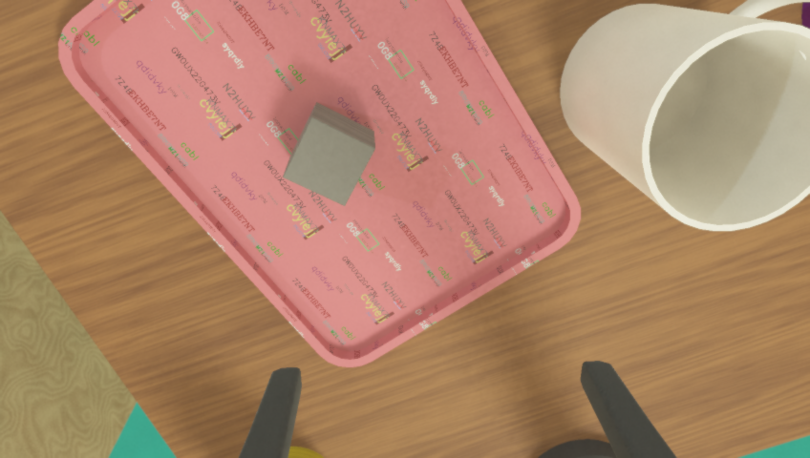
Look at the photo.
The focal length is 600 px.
- Please check if the fingers are aligned to the block at 330,155 within 22 mm.
- Nope.
- On which side, left or right, of the fingers is the mug at 709,116?
- Right.
- I'm teleoperating. How do I nudge the gripper in its own frame to get to pixel 397,382?
- Left by 4 mm; down by 203 mm; forward by 265 mm.
- What translation, sideways and vertical only, points the jaws at pixel 587,5?
- Right by 105 mm; up by 55 mm.
